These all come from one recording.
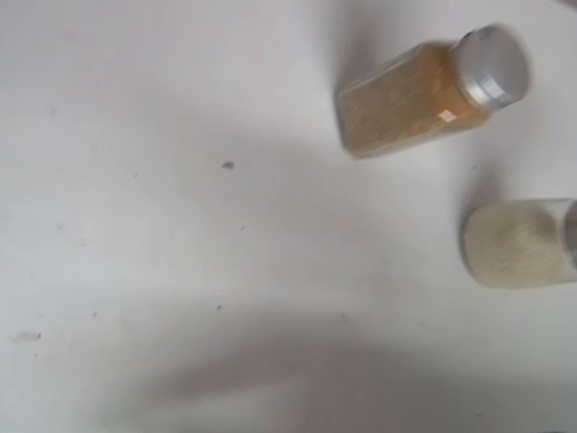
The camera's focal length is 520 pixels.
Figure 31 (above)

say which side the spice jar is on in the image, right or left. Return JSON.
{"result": "right"}
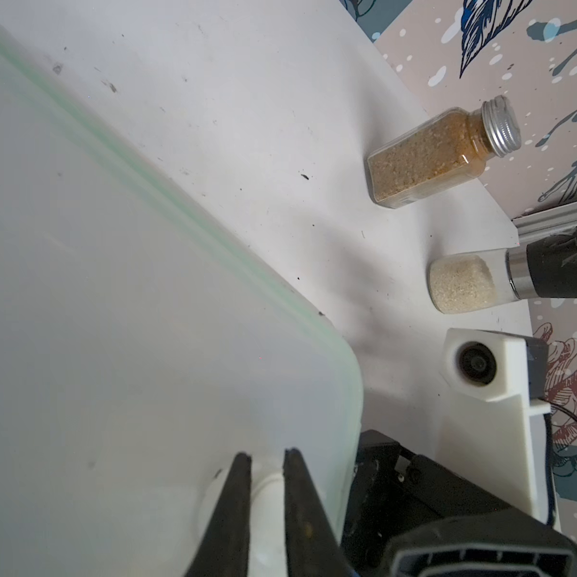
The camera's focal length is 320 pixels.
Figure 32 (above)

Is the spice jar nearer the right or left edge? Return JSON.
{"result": "right"}
